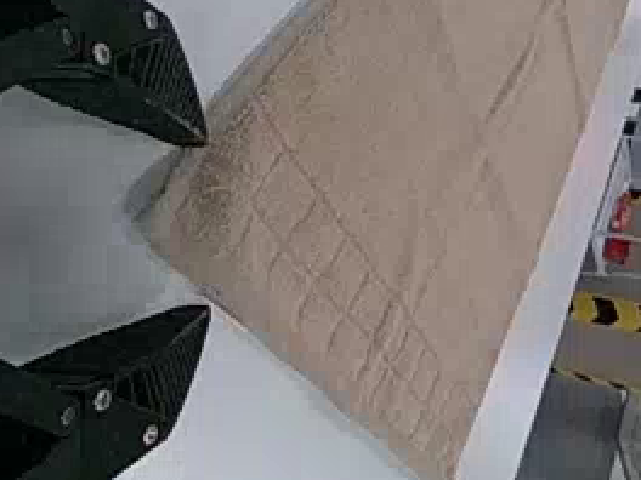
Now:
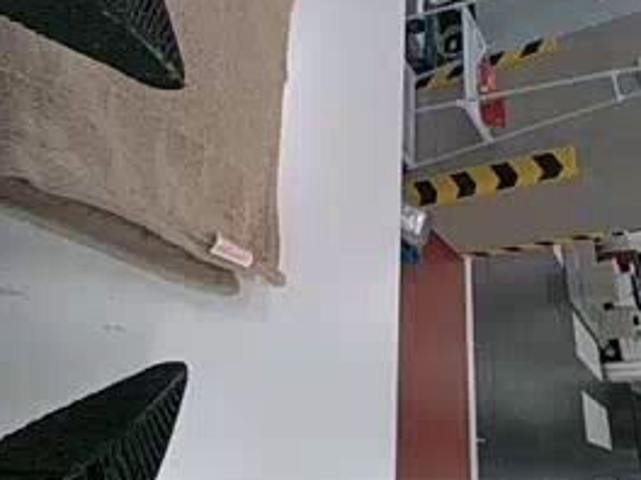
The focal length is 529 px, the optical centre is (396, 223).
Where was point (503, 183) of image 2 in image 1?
[600, 318]
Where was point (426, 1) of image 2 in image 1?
hidden
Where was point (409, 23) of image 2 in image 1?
hidden
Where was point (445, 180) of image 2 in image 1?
hidden
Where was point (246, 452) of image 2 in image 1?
out of view
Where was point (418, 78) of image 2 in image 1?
hidden
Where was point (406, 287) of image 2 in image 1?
hidden
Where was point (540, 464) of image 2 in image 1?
out of view
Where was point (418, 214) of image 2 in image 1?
hidden
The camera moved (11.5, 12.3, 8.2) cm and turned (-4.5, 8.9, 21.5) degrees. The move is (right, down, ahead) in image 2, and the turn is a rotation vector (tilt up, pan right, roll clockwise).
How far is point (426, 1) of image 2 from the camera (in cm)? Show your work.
In image 1: hidden, so can't triangulate
Depth by eye ≈ 306.7 cm
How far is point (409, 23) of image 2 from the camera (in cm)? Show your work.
In image 1: hidden, so can't triangulate
Depth by eye ≈ 286.0 cm
